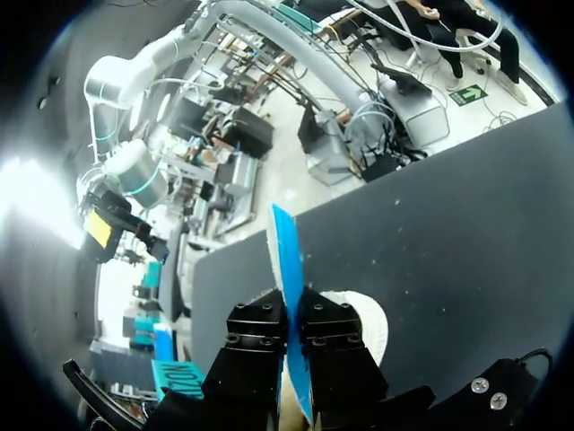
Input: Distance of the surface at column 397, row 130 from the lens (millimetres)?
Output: The depth is 775mm.
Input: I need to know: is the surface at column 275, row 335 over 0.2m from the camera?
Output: No.
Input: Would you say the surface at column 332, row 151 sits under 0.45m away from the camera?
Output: No.
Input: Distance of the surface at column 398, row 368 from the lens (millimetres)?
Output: 115mm or so.
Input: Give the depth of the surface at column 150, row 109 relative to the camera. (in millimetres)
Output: 3202mm or so.
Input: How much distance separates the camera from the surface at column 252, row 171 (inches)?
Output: Roughly 79.2in from the viewpoint.
